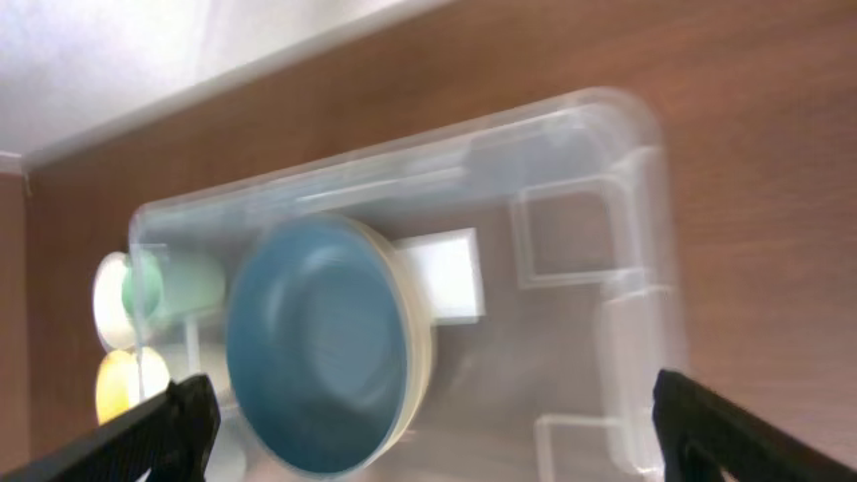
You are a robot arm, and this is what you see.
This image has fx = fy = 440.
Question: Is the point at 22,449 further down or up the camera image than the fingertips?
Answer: down

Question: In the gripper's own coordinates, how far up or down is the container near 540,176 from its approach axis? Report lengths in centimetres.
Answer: 2.3 down

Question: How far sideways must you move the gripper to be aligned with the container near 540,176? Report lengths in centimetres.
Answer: 8.7 right

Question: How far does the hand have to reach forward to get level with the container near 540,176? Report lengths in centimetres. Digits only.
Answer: 25.3

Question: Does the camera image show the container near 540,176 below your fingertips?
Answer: no

